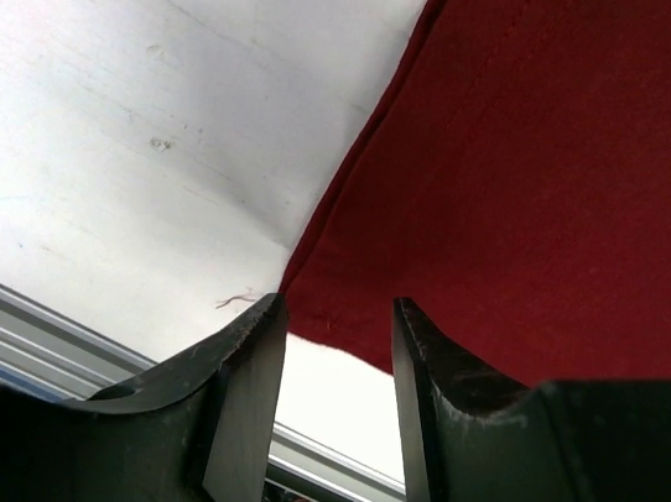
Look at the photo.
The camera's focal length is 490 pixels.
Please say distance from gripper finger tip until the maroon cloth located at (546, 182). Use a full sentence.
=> The separation between the fingertips and the maroon cloth measures 2.7 inches.
